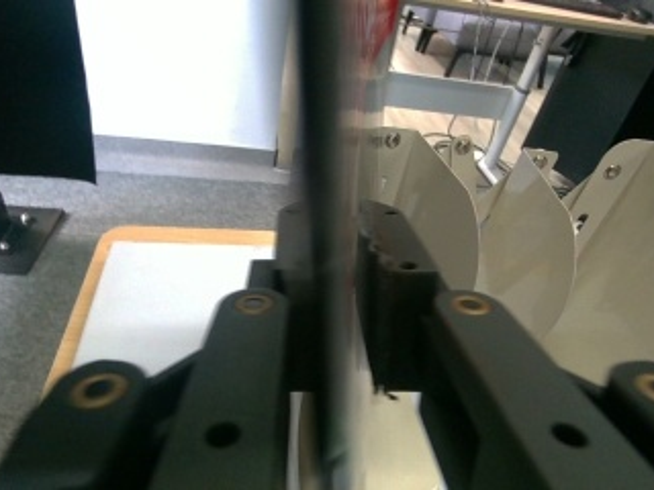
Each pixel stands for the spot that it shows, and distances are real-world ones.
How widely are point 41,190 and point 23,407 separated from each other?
81.7cm

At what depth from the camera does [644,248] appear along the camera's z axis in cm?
26.9

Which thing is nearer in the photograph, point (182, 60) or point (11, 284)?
point (11, 284)

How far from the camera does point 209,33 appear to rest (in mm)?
1442

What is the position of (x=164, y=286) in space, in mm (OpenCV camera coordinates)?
(-127, 33, 342)

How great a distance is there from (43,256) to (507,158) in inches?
82.22

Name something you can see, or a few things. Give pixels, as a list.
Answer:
- magazine (323, 235)

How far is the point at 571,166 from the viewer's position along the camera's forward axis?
1.891 meters

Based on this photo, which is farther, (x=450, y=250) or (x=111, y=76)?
(x=111, y=76)

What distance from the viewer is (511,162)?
89.21 inches

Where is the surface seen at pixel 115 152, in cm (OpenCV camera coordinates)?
(-81.5, -35.8, 166.7)

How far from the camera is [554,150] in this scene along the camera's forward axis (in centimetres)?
197.1

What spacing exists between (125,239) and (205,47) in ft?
4.195

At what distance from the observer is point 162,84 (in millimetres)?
1529

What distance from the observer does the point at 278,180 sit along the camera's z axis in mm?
1741

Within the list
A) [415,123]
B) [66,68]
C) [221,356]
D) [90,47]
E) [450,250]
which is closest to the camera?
[221,356]

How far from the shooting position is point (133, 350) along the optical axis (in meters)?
0.293

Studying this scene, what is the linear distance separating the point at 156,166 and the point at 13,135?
58.6 centimetres
